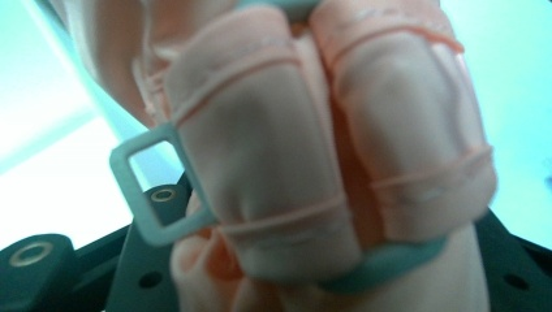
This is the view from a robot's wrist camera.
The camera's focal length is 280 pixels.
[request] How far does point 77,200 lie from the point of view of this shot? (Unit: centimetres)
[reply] About 27.6 centimetres from the camera.
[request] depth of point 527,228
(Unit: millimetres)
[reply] About 288 millimetres from the camera.
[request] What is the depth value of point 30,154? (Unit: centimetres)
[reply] That's 28.9 centimetres.
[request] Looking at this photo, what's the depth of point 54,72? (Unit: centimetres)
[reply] 31.7 centimetres or so.
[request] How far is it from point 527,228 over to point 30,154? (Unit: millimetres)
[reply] Looks like 519 millimetres.
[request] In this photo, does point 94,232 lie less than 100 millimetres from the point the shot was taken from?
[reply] No.
